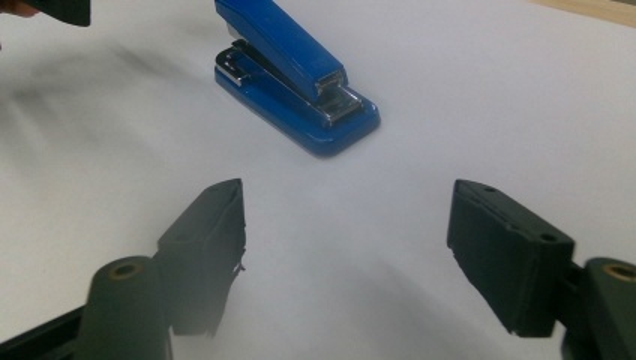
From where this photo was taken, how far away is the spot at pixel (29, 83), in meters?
It's roughly 0.271 m from the lens.
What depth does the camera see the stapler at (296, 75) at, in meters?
I'd estimate 0.181 m.
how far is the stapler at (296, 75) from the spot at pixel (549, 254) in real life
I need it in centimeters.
About 14.9 cm, straight-line.
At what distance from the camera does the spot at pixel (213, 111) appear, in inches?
Roughly 8.7 in.
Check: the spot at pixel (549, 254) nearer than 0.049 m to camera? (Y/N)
N.
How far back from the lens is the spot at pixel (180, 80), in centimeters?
About 25.4 cm.
